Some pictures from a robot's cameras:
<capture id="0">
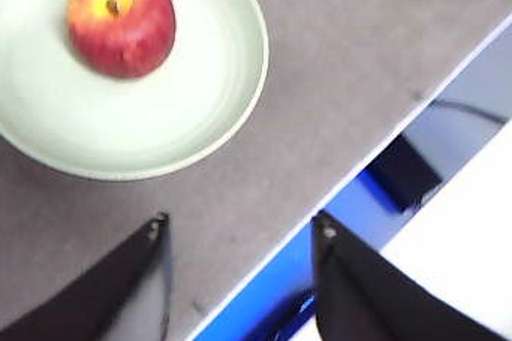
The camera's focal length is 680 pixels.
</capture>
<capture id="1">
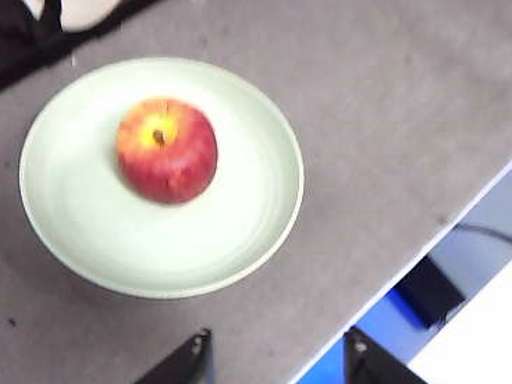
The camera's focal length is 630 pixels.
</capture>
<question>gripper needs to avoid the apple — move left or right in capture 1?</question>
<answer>right</answer>
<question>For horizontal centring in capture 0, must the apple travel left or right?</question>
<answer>right</answer>
